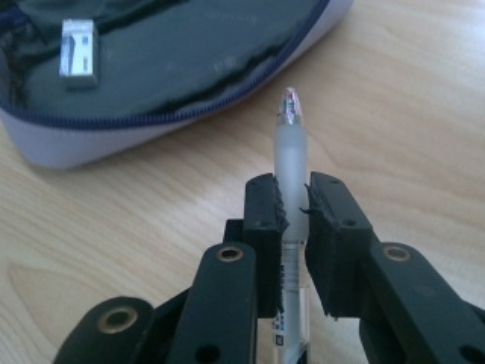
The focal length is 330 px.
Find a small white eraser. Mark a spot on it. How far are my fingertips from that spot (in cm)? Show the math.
Where the fingertips would meet: at (289, 200), depth ≈ 11.2 cm
Small white eraser: at (79, 62), depth ≈ 18.5 cm
Ahead = object depth - fingertip depth = 18.5 - 11.2 = 7.3 cm
Right of the fingertips ≈ -11.2 cm
Down from the fingertips ≈ -7.3 cm
Total distance = sqrt(ahead^2 + right^2 + down^2) = sqrt(7.3^2 + (-11.2)^2 + (-7.3)^2) = 15.2 cm
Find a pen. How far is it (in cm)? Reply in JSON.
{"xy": [291, 320], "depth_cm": 8.1}
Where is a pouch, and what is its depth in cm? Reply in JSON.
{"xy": [191, 52], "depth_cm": 19.9}
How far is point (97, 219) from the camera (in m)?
0.16
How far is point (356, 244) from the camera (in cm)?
7.4
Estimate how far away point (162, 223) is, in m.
0.15
